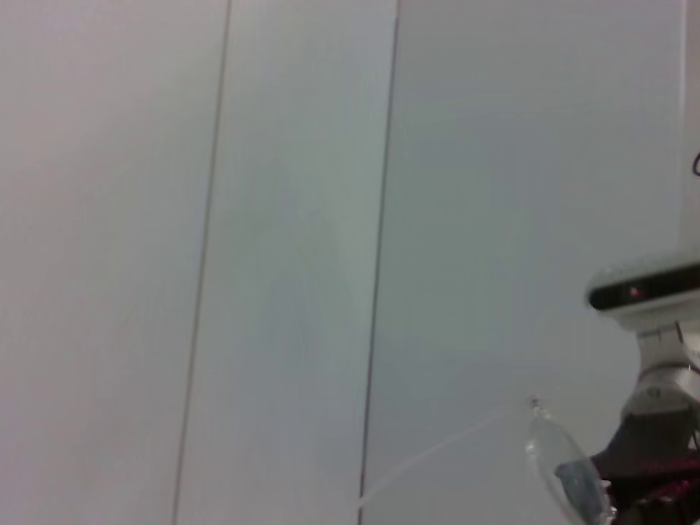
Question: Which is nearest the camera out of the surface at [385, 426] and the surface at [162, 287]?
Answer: surface at [162, 287]

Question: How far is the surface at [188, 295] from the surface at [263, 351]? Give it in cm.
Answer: 13.8

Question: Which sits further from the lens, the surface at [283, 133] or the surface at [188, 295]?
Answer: surface at [283, 133]

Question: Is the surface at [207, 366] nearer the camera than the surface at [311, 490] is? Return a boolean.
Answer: True

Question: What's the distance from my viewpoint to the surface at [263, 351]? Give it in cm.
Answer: 70.4

